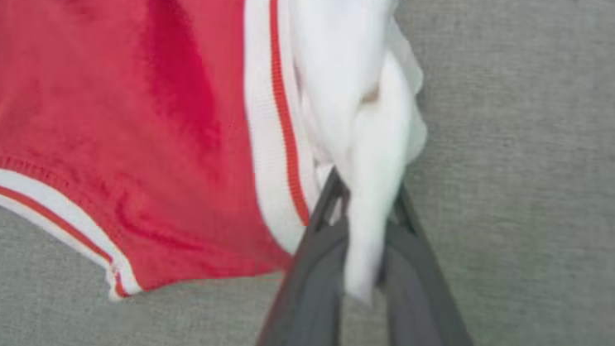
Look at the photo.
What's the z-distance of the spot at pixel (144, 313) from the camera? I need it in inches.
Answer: about 6.8 in
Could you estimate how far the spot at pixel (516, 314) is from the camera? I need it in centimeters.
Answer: about 14.0 cm
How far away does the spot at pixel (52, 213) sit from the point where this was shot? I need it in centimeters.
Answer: about 18.3 cm
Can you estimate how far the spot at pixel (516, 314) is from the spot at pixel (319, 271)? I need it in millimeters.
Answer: about 105 mm
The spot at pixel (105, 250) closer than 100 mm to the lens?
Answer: no
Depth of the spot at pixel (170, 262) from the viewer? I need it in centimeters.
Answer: about 16.4 cm
